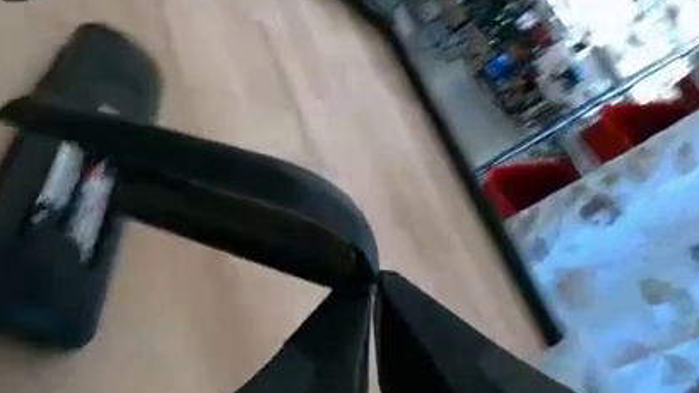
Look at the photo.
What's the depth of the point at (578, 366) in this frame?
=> ~42.5 cm
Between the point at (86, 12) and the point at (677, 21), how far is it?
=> ~383.7 cm
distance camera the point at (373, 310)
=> ~8.9 cm
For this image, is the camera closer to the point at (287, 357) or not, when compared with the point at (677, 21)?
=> yep
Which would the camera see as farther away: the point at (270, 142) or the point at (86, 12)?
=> the point at (270, 142)
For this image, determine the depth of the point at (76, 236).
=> ~16.6 cm
